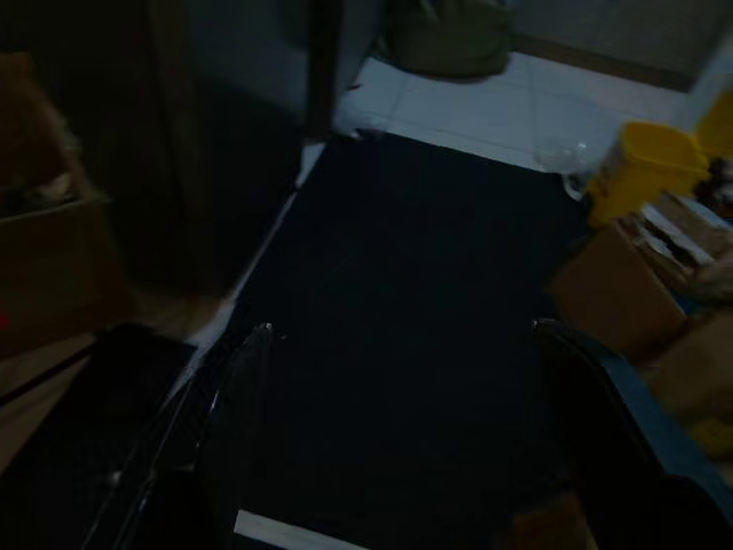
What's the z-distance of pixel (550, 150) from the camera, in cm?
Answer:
Estimated at 147.4 centimetres.
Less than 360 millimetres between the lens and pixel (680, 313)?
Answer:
no
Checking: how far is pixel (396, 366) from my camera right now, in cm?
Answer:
Looks like 93.8 centimetres.
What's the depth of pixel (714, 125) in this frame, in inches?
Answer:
Around 45.0 inches.
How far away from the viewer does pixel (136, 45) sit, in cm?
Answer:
Roughly 59.8 centimetres from the viewpoint.
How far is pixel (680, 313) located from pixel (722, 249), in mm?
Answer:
My estimate is 130 millimetres.
